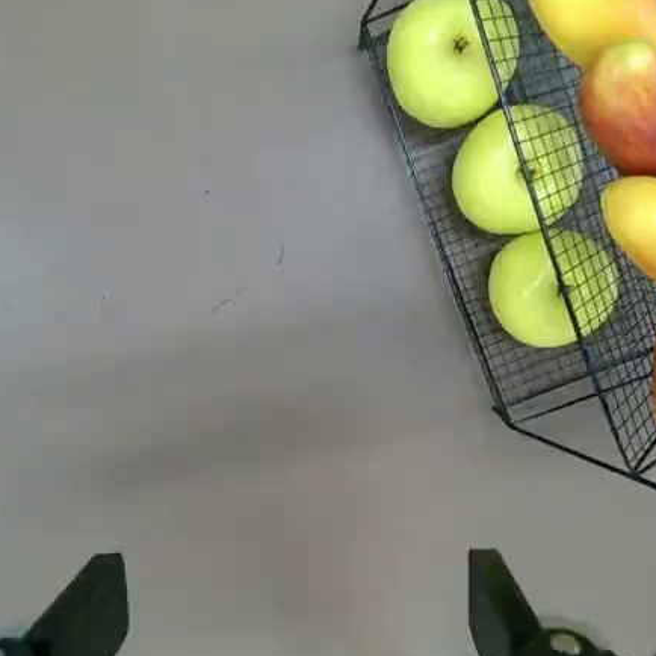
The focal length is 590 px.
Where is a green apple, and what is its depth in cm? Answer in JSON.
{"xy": [492, 192], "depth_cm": 49.3}
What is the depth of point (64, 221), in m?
0.596
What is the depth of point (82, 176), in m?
0.588
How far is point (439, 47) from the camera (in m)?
0.463
